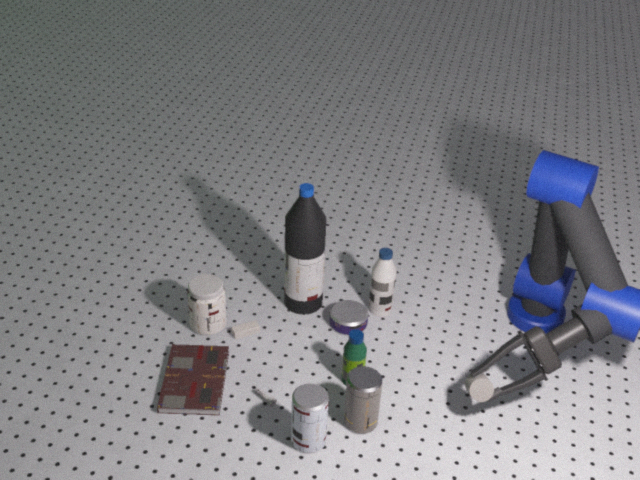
Query: Find the distance between the bottle at <382, 284> and the camera. Round it.
Result: 173 cm
Query: Find the distance between the can at <309, 418> and the camera. Round it.
Result: 141 cm
Query: Find the distance between the book at <194, 380> and the camera. Round it.
Result: 159 cm
Query: Find the distance between the surface at <228, 65> and the camera. Round it.
Result: 283 cm
Query: Find the distance between the surface at <167, 149> and the camera. Round it.
Result: 234 cm
Query: Find the distance between the surface at <364, 403> and the camera. Round it.
Result: 146 cm
Query: For this image, determine the depth of the surface at <619, 346>. Round it.
Result: 173 cm
